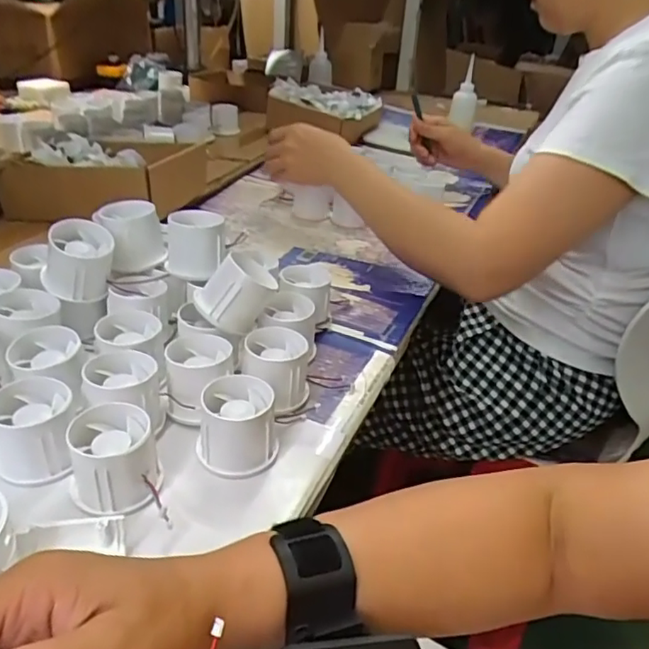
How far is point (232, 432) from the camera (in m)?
0.38
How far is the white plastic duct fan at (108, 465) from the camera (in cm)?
37.3
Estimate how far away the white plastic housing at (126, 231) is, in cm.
53.3
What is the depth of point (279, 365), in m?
0.45
